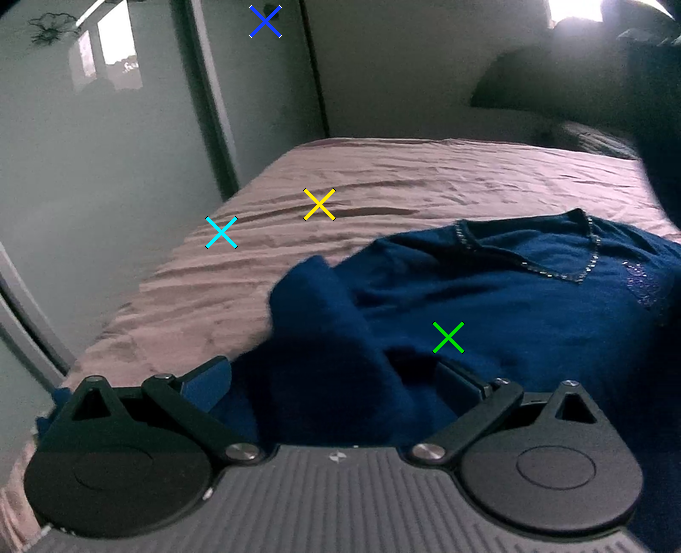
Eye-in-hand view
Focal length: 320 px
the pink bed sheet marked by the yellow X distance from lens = 16.0 inches.
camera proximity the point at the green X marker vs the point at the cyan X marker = The point at the green X marker.
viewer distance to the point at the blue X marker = 33.7 inches.
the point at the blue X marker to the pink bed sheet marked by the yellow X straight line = 40.7 inches.
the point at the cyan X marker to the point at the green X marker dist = 12.2 inches.
